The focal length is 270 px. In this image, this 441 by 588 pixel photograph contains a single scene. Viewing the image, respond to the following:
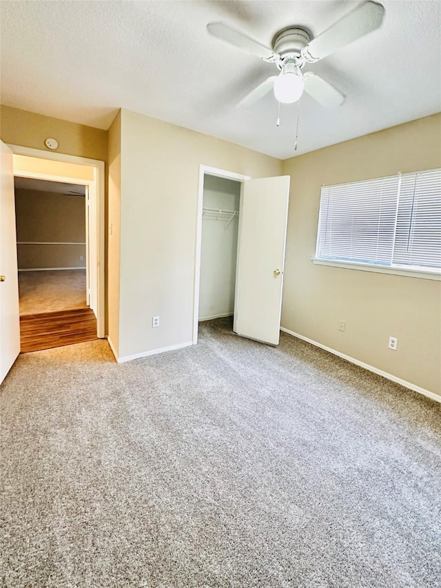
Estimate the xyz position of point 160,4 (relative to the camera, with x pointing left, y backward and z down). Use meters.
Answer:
(0.31, -1.41, -1.49)

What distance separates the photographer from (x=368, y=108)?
239cm

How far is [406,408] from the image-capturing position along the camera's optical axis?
7.84 ft

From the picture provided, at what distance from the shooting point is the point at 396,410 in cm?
236

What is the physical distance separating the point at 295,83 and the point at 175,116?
1.60 metres

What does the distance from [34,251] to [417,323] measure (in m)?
9.85

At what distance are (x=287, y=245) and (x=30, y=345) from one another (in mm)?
3614

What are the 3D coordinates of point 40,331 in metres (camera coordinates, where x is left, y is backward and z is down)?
(2.43, -3.68, 0.51)

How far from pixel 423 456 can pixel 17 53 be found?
389 centimetres

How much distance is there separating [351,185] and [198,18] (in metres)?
2.35

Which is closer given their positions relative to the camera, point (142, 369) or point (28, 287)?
point (142, 369)

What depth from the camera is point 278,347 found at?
3.53 m

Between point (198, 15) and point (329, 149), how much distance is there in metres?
2.41

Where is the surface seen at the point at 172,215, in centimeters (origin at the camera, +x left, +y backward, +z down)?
(53, -304, -87)

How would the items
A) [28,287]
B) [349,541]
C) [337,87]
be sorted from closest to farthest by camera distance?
1. [349,541]
2. [337,87]
3. [28,287]

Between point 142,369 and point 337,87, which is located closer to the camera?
point 337,87

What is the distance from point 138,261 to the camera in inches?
114

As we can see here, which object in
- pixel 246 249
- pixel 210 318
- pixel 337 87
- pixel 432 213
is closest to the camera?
pixel 337 87

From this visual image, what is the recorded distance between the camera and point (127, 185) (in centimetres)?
271

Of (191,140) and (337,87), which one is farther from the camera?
(191,140)

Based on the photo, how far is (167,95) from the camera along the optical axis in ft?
7.60

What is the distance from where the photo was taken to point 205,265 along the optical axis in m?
4.45

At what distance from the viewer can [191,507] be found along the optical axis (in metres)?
1.42
